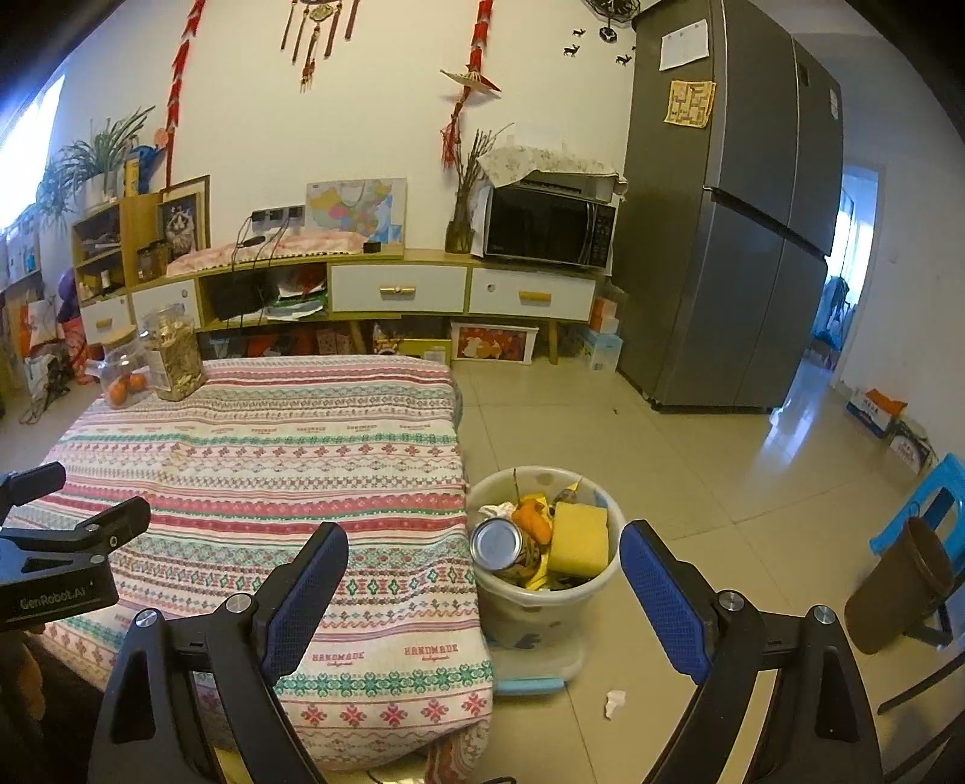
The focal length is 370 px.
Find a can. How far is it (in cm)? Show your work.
Location: (500, 548)
Opposite edges: (493, 574), (517, 526)
Size in pixels = sqrt((517 - 493)^2 + (574 - 526)^2) = 54 px
True size: about 4.9 cm
Depth = focal length * true size / size in pixels = 370 * 4.9 / 54 = 33.6 cm
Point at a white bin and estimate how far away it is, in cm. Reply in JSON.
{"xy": [520, 619], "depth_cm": 34.8}
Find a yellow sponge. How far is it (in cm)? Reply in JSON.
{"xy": [581, 543], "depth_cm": 36.2}
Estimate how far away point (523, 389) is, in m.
1.27
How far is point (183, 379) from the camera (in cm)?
46.5
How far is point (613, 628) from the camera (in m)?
0.57
